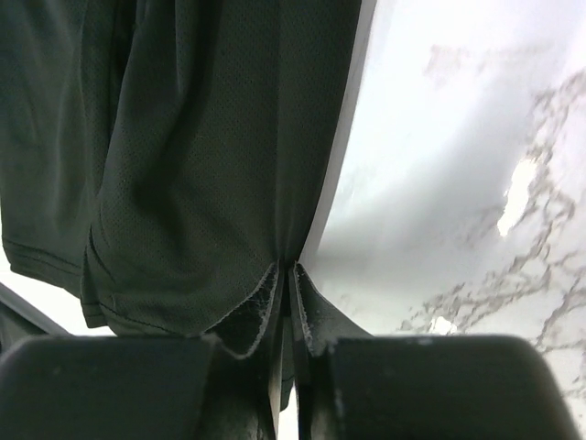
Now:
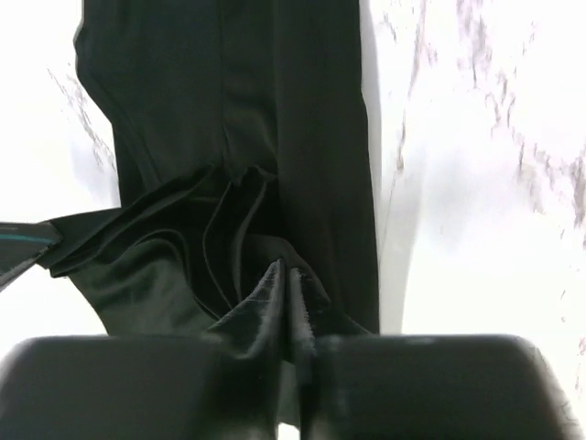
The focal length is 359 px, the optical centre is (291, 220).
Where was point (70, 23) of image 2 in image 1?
out of view
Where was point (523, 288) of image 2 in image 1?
out of view
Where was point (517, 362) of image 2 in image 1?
on the gripper
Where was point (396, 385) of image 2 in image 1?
on the gripper
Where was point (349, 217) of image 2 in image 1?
out of view
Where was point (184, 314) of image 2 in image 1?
out of view
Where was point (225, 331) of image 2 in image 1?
on the gripper
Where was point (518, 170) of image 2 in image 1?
out of view
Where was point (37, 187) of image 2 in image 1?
out of view
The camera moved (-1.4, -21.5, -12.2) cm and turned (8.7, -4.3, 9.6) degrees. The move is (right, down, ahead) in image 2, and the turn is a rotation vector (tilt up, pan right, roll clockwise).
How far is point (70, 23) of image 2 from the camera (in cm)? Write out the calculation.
Same point in image 1: out of view, so can't triangulate
Estimated depth ≈ 26.8 cm
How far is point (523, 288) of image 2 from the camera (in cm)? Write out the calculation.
Same point in image 1: out of view, so can't triangulate
Estimated depth ≈ 16.9 cm
